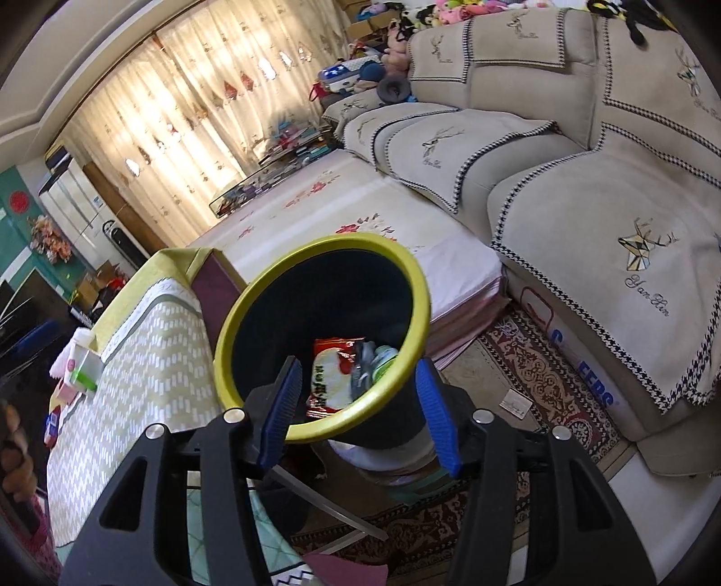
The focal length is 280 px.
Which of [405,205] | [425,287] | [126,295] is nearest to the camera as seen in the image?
[425,287]

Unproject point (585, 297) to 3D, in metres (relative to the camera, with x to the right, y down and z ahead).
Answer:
(0.444, 0.002, 0.405)

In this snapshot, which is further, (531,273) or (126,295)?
(531,273)

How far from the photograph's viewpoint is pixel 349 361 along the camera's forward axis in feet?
1.142

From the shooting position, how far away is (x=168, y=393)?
0.685 ft

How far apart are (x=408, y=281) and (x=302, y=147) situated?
94.07 inches

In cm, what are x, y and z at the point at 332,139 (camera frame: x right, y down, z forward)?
(-22.1, -136.8, 213.1)

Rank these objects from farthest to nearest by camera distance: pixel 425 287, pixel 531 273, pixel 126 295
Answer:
pixel 531 273 > pixel 126 295 > pixel 425 287

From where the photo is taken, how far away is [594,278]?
1.247 ft

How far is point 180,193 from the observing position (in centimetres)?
225.0

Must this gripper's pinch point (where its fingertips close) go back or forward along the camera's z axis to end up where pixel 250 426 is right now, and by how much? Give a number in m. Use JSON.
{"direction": "back", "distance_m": 0.057}

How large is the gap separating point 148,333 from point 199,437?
31.3cm

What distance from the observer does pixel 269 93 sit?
1.995 m

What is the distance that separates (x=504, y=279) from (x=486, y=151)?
0.396 metres

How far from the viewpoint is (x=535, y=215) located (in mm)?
506

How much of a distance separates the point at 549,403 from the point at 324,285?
0.733m

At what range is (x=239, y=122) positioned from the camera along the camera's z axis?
2104 mm

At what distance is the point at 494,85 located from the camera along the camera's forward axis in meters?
0.883

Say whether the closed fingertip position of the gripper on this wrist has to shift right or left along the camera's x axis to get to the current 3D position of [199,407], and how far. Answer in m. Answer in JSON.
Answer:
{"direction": "left", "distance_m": 0.155}

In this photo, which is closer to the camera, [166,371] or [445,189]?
[166,371]

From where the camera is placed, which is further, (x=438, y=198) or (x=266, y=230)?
(x=266, y=230)

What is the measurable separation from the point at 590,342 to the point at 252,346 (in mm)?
669

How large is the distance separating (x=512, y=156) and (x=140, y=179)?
3043 millimetres

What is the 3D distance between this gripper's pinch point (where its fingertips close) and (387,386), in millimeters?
60

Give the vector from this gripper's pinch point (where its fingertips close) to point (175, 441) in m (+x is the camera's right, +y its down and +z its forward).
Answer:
(-0.057, 0.008, -0.067)

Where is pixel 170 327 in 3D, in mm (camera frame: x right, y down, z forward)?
(-235, 38, 288)

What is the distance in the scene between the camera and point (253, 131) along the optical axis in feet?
7.285
